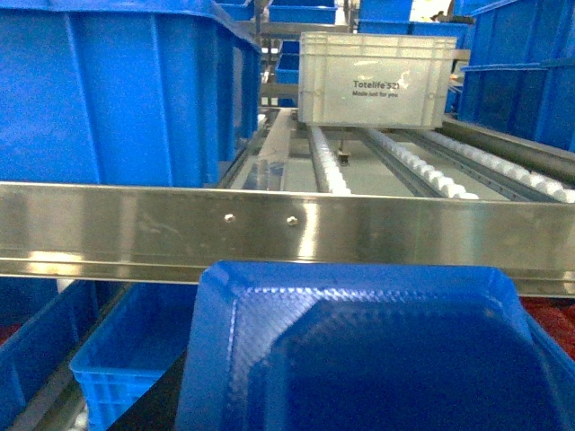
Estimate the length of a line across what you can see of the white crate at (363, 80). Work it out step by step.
Physical size ≈ 37.4 cm
Endpoints: (299, 78), (447, 83)
Size in pixels = sqrt((447 - 299)^2 + (83 - 78)^2) = 148 px
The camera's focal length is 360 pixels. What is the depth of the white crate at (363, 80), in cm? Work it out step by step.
Depth = focal length * physical size / size in pixels = 360 * 37.4 / 148 = 91.0 cm
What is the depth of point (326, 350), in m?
0.065
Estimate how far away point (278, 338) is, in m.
0.067
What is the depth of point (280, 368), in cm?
6.2
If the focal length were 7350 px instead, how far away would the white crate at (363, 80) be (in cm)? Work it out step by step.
Depth = focal length * physical size / size in pixels = 7350 * 37.4 / 148 = 1857.4 cm
